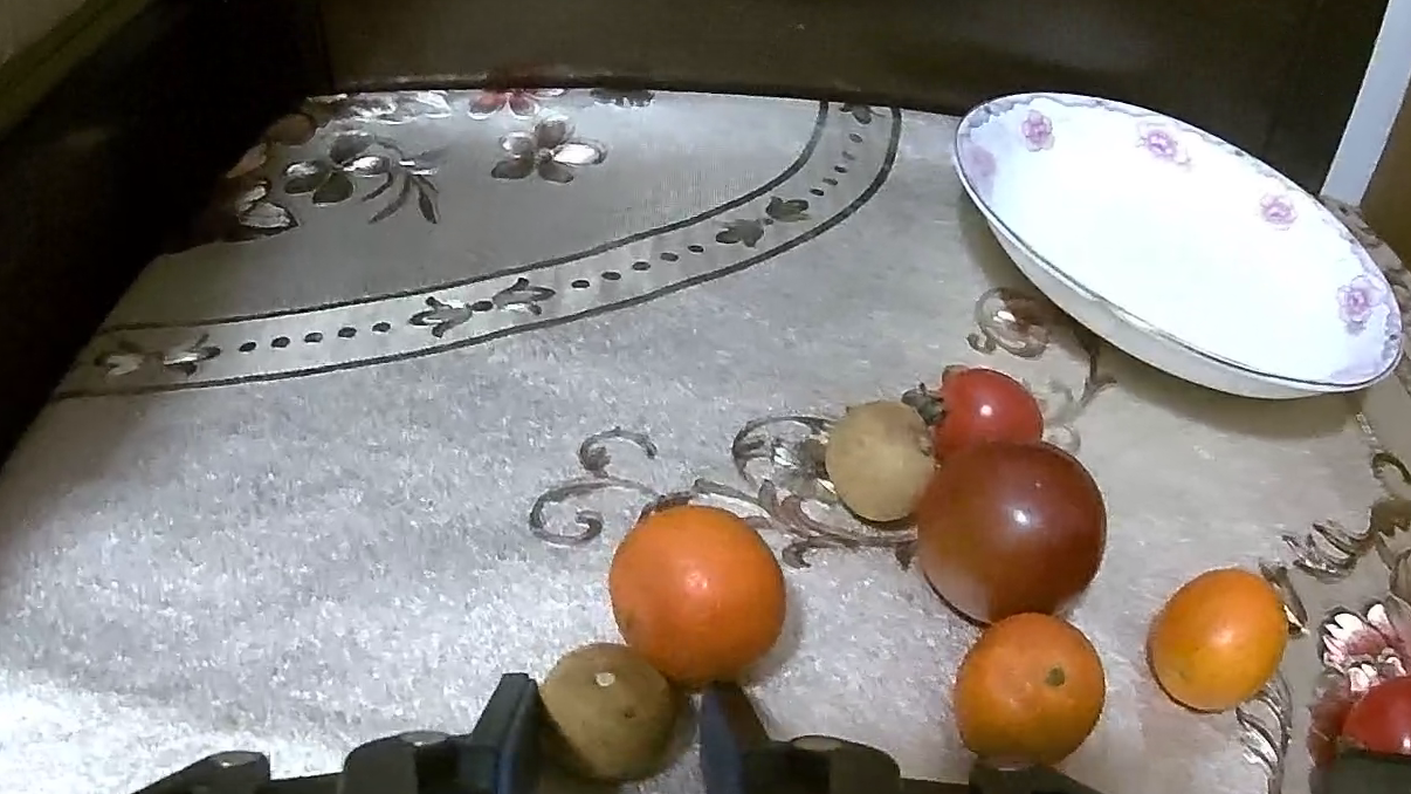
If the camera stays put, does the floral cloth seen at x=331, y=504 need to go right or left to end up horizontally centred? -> right
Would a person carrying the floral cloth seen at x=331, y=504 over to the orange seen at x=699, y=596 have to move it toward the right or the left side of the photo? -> right
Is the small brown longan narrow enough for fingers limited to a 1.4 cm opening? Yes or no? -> no
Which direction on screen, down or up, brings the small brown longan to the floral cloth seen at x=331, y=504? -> up
